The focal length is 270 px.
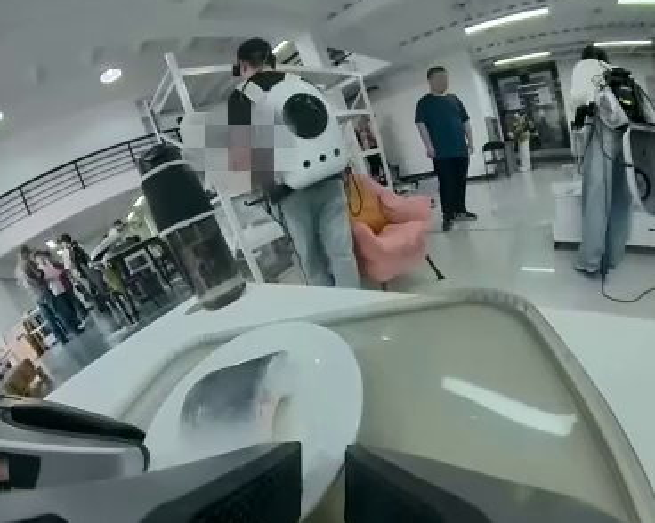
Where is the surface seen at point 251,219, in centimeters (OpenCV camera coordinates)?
(-53.5, -30.6, 190.2)

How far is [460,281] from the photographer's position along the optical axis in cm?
180.4

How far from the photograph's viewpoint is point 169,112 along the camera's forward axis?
1928 millimetres

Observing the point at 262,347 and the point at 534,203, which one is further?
the point at 534,203

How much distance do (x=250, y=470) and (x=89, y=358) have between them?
127.30 inches

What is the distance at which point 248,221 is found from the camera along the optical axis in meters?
1.882

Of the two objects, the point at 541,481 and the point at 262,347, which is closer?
the point at 541,481

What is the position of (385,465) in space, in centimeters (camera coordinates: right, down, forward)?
(2.0, 6.8, 7.3)

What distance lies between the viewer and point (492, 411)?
10.6 centimetres

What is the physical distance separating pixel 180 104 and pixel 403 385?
2.468m

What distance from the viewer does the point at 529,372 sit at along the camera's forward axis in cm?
11.8

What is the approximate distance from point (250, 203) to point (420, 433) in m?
1.888

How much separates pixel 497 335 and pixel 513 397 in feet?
0.177

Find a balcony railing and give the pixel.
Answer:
(52, 189)

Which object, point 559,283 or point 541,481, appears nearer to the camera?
point 541,481

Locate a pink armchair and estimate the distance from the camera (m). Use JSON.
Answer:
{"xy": [397, 239], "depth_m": 1.544}

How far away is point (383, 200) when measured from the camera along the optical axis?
1.893 metres

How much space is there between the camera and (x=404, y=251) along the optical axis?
1551mm

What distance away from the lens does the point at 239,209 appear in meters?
1.834
